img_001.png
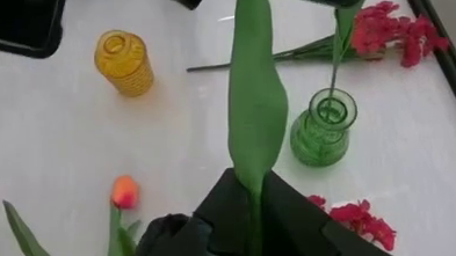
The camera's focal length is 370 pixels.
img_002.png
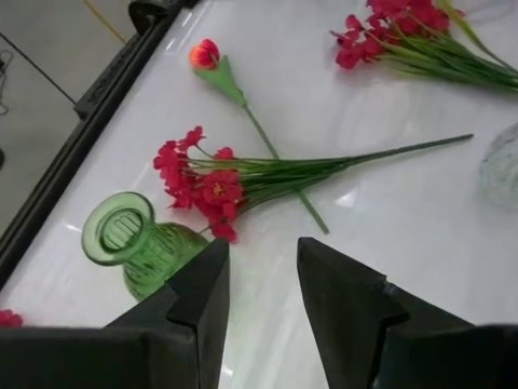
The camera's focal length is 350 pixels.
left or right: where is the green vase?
left
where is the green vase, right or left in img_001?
right
